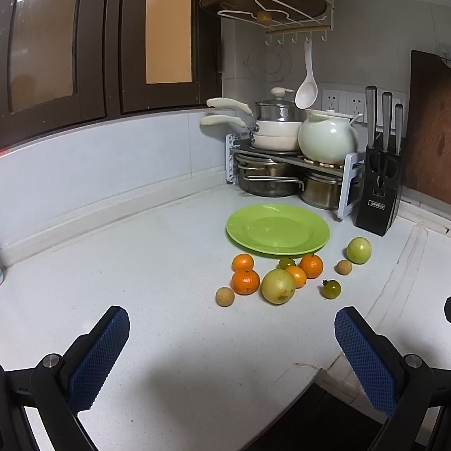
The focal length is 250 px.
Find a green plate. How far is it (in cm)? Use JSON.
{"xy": [267, 228], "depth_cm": 53.8}
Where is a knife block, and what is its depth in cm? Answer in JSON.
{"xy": [382, 167], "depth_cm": 44.5}
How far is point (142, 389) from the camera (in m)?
0.227
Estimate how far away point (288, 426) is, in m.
0.207
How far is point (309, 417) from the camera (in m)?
0.217
